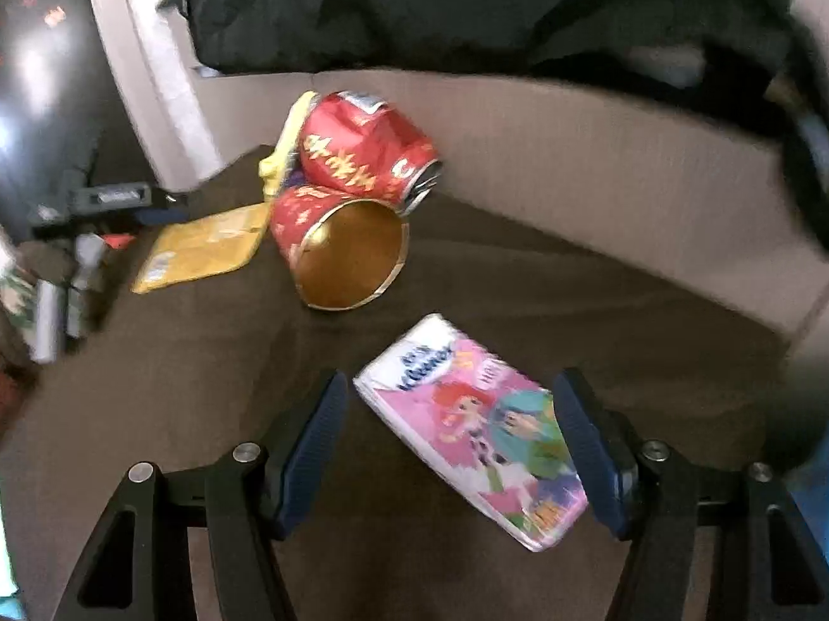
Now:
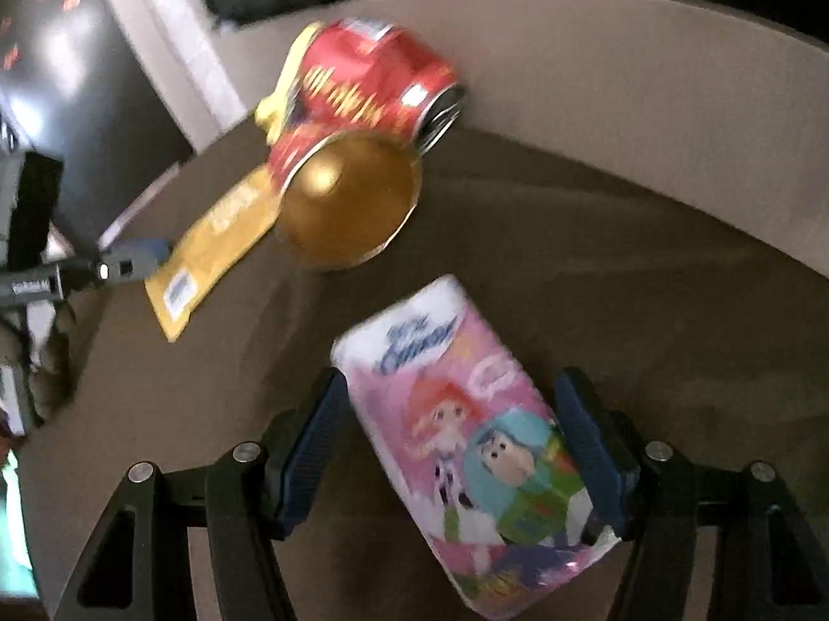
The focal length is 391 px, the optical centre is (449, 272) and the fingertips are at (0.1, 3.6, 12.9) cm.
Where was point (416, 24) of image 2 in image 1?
[402, 102]
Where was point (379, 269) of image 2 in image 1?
[372, 310]
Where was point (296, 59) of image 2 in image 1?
[296, 124]
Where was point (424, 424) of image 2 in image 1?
[452, 415]
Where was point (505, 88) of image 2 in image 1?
[476, 164]
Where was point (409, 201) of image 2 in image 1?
[400, 258]
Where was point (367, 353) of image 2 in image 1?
[389, 376]
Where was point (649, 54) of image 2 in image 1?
[603, 144]
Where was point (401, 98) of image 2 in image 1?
[392, 169]
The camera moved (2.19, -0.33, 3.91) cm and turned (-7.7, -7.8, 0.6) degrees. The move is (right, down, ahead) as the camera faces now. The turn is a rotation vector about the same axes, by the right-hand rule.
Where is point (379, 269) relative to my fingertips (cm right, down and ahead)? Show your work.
Match in image 1: (372, 310)
Lens distortion: small
Without the rotation = (372, 310) rotated by (7.7, 7.8, -0.6) degrees = (427, 258)
Shift in x = 427 - 379 = 48 px
Pixels from centre = 427 - 449 = -22 px
Depth = (focal length × move right - pixels from centre × move ahead) / shift = (391 × 2.19 - (-22) × 3.91) / 48 = (856.29 - (-86.02)) / 48 = 942.31 / 48 = 19.6 cm
Right of the camera = (x - centre x) × depth / focal length = (379 - 449) × 19.6 / 391 = -3.5 cm
Down from the camera = (y - centre y) × depth / focal length = (269 - 272) × 19.6 / 391 = -0.2 cm
From the fingertips = (right, down, depth) - fingertips = (-3.5, -0.2, 19.6) - (0.1, 3.6, 12.9) = (-3.6, -3.8, 6.7) cm
Between the fingers? no
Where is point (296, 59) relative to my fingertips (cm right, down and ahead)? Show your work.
Match in image 1: (296, 124)
Lens distortion: too large to triangulate
Depth by eye ≈ 22.0 cm
Right of the camera ≈ -10.3 cm
Down from the camera ≈ -14.4 cm
From the fingertips = (right, down, depth) - fingertips = (-10.3, -14.4, 22.0) - (0.1, 3.6, 12.9) = (-10.4, -18.0, 9.1) cm
Between the fingers? no
